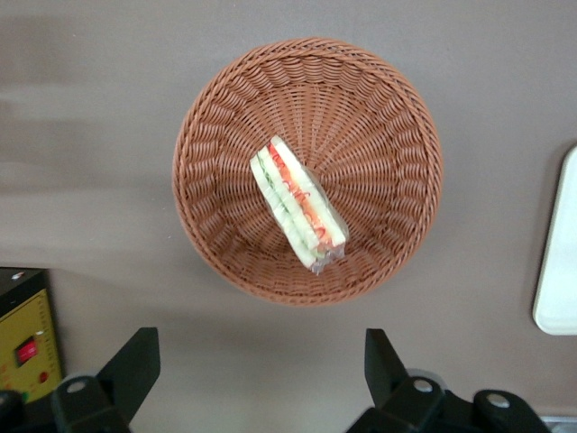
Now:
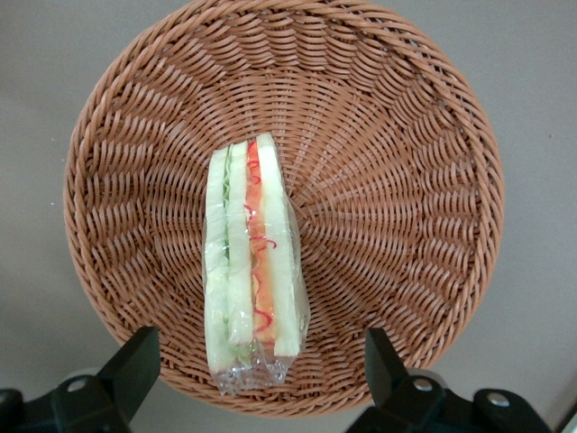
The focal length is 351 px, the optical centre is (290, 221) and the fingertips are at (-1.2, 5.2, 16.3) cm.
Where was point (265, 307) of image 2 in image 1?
[318, 225]
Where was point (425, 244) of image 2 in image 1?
[401, 184]
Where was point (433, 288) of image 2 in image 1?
[407, 212]
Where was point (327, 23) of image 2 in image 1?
[322, 58]
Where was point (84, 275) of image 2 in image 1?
[212, 263]
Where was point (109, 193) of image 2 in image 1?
[204, 213]
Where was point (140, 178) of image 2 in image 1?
[214, 196]
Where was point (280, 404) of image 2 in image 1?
[356, 286]
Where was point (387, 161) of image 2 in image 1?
[370, 134]
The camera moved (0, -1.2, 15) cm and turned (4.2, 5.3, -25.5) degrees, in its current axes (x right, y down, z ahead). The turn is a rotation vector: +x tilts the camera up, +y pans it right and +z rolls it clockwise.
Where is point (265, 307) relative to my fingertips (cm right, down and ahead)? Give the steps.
Same point in image 1: (318, 225)
Lens distortion: small
Corrected for the turn = (318, 225) rotated by (-4.2, -5.3, 25.5) degrees = (276, 255)
Disparity in y = 255 - 307 = -52 px
Pixels from centre = 255 - 221 = 34 px
Depth = (focal length * move down - pixels from centre * move ahead) / disparity = (351 * (-1.2) - 34 * 15) / (-52) = (-421.2 - 510) / (-52) = -931.2 / (-52) = 17.9 cm
Right of the camera = (x - centre x) * depth / focal length = (265 - 290) * 17.9 / 351 = -1.3 cm
Down from the camera = (y - centre y) * depth / focal length = (307 - 221) * 17.9 / 351 = 4.4 cm
From the fingertips = (right, down, depth) - fingertips = (-1.3, 4.4, 17.9) - (-1.2, 5.2, 16.3) = (-0.1, -0.8, 1.6) cm
If I closed now, would that point be between the fingertips? no
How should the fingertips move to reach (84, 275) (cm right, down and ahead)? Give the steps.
Same point in image 1: (212, 263)
Lens distortion: small
Corrected for the turn = (212, 263) rotated by (-4.2, -5.3, 25.5) degrees = (161, 244)
Disparity in x = 161 - 84 = 77 px
Pixels from centre = 161 - 290 = -129 px
Depth = (focal length * move right - pixels from centre * move ahead) / disparity = (351 * 0 - (-129) * 15) / 77 = (0 - (-1935)) / 77 = 1935 / 77 = 25.1 cm
Right of the camera: about -14.9 cm
Down from the camera: about 3.9 cm
From the fingertips = (right, down, depth) - fingertips = (-14.9, 3.9, 25.1) - (-1.2, 5.2, 16.3) = (-13.7, -1.3, 8.8) cm
If I closed now, would that point be between the fingertips? no
